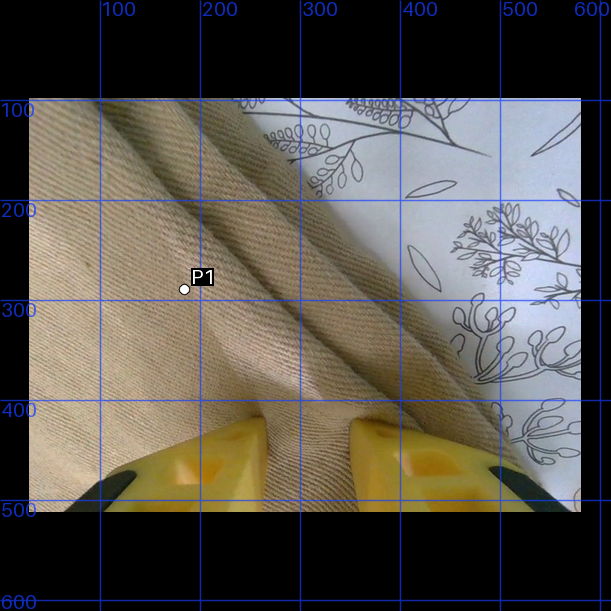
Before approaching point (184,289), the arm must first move thirty-two millimetres left and forty millimetres up.
